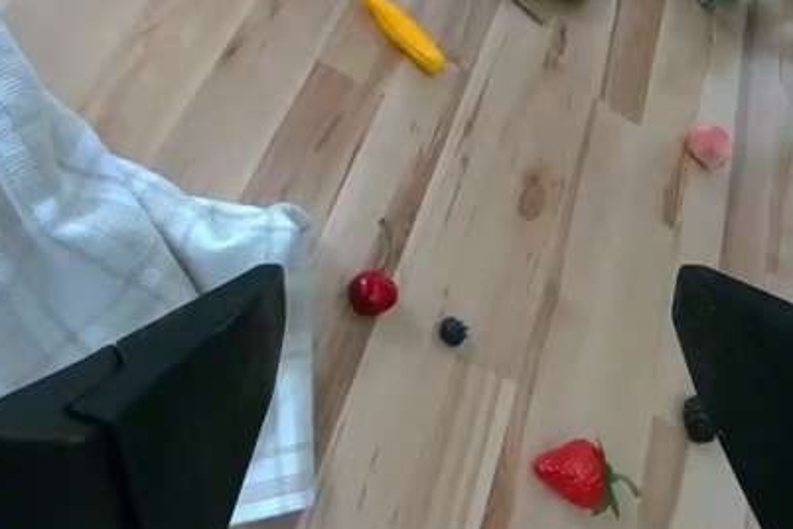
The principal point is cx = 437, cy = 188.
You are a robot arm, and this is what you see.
> Locate the yellow banana in 3D relative to the camera. Output x, y, z in centimetres, where the axes are x right, y down, z forward.
(-2.4, -9.7, 37.8)
> Position of the red berry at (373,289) w.r.t. the fingertips, camera axes x right, y down, z forward, in centimetres.
(-4.0, 3.0, 20.0)
